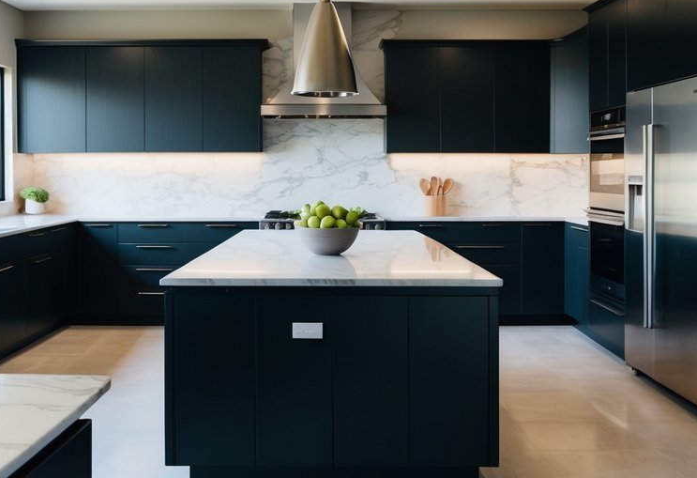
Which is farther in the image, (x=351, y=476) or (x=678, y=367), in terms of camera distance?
(x=678, y=367)

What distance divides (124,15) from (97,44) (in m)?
0.45

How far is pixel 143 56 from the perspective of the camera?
5812mm

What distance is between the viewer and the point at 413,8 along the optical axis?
6.02 meters

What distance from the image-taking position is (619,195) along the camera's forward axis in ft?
15.1

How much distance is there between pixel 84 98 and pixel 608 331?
448 cm

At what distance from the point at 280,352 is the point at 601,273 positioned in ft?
9.85

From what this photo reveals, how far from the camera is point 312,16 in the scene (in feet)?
9.76

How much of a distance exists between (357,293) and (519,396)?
178 cm

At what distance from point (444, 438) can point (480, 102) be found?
3.72m

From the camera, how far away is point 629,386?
427 cm

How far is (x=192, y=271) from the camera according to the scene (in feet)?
9.12

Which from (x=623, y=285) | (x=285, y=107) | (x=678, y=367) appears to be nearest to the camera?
(x=678, y=367)

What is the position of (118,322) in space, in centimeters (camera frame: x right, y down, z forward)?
(-186, 67, 582)

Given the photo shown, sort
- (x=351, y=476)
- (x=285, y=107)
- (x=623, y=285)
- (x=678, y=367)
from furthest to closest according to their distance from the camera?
(x=285, y=107), (x=623, y=285), (x=678, y=367), (x=351, y=476)

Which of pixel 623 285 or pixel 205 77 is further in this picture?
pixel 205 77

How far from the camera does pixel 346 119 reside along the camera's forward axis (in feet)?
20.2

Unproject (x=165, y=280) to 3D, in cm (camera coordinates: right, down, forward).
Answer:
(-68, 15, 264)

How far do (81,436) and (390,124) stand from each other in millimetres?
4922

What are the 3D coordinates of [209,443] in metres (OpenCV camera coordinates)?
(-0.52, 0.77, 2.74)

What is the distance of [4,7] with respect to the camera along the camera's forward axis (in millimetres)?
5676

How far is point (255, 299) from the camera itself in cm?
272

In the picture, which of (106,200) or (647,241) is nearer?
(647,241)
